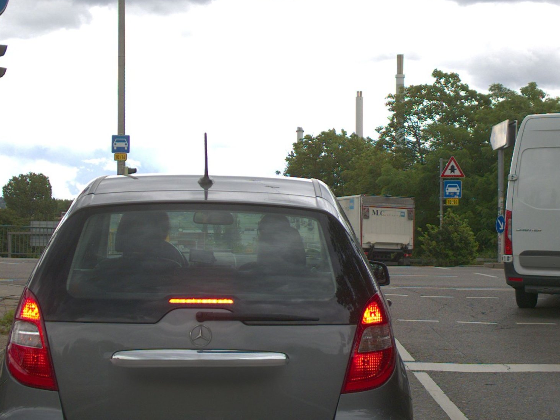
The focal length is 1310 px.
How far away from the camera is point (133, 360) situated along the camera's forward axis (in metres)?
5.08

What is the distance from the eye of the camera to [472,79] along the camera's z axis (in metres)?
75.5

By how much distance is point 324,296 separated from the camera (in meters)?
5.25

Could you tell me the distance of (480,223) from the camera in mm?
55710

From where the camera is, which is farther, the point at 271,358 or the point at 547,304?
the point at 547,304

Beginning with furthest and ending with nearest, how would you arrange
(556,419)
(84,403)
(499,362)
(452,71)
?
(452,71)
(499,362)
(556,419)
(84,403)

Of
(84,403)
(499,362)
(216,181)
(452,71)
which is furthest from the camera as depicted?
(452,71)

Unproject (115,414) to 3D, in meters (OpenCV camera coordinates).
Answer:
(-0.64, 0.79, 5.08)

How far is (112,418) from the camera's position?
5.03 metres

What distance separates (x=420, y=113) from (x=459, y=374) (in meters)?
62.0

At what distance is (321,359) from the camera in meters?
5.11

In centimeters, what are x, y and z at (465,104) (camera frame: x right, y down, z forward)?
(1041, -588, 7341)

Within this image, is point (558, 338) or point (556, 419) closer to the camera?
point (556, 419)

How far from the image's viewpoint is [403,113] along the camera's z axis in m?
73.7

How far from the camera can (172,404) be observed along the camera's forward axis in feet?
16.6

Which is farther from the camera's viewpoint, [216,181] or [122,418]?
[216,181]

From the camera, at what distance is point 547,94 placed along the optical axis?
61.4 m

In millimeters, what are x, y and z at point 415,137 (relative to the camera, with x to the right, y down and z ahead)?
(7796, -4158, 75174)

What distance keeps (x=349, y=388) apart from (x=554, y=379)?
20.0ft

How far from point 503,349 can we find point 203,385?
8277 millimetres

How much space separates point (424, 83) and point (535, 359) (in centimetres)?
6434

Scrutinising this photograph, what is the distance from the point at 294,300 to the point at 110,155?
127 feet

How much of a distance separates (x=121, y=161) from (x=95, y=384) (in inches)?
1525
